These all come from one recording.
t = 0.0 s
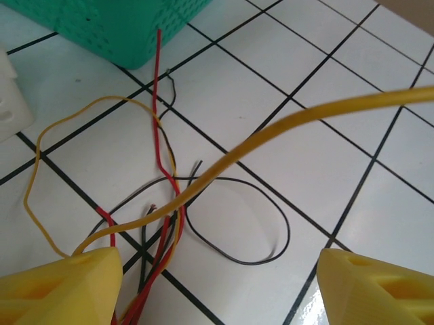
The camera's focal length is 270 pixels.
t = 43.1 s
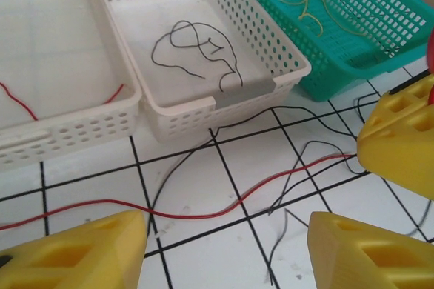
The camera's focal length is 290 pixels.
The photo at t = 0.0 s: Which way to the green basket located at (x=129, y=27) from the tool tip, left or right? For the green basket located at (x=129, y=27), it's left.
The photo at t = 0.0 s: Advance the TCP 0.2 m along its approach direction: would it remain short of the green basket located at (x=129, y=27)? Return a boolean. False
